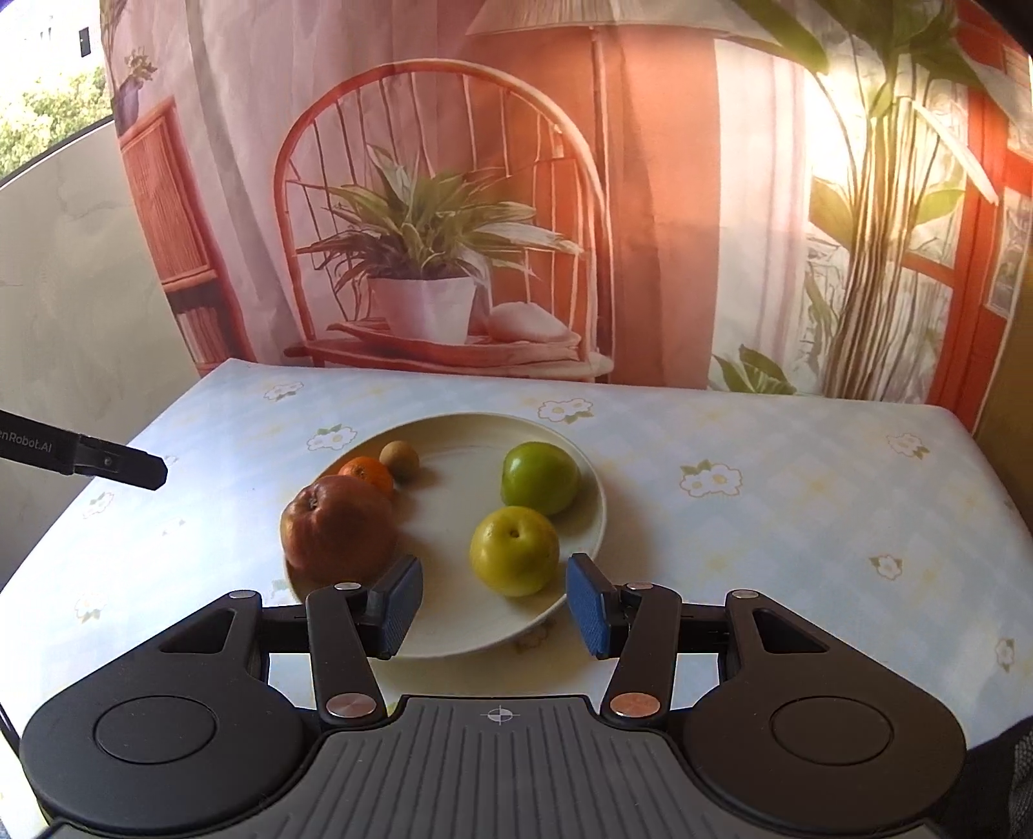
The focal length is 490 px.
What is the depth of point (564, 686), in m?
0.21
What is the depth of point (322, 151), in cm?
44.4
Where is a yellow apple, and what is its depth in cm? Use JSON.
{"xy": [513, 550], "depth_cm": 22.8}
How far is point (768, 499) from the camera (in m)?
0.28
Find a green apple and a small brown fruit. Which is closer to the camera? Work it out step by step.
Green apple: pixel (539, 476), depth ~ 27.2 cm
Small brown fruit: pixel (398, 459), depth ~ 33.0 cm
Depths: 27.2 < 33.0
Closer to the camera: green apple
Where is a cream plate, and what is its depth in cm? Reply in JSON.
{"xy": [465, 629], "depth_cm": 24.0}
